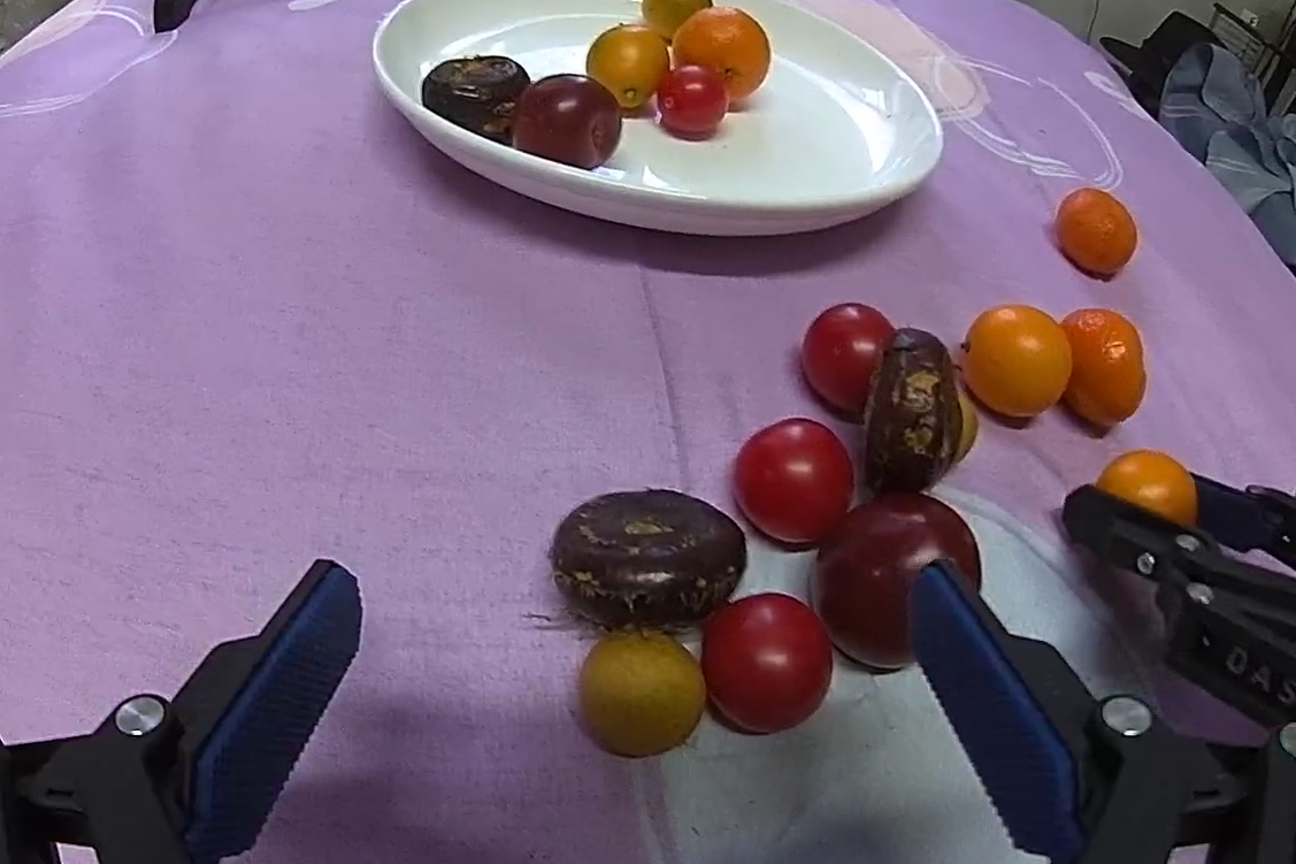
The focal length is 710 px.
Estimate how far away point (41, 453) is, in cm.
14.9
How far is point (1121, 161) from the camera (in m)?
0.378
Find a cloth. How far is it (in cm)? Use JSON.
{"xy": [167, 328], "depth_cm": 18.6}
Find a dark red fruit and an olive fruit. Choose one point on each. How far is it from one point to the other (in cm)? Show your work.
Dark red fruit: pixel (869, 562), depth ~ 14.3 cm
Olive fruit: pixel (633, 556), depth ~ 13.9 cm
Difference across the image ~ 5.1 cm
Depth difference = 14.3 - 13.9 = 0.4 cm
Distance = sqrt(difference across the image**2 + depth difference**2) = sqrt(5.1**2 + 0.4**2) = 5.1 cm
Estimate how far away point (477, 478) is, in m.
0.175
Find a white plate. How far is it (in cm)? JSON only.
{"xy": [837, 136], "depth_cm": 31.1}
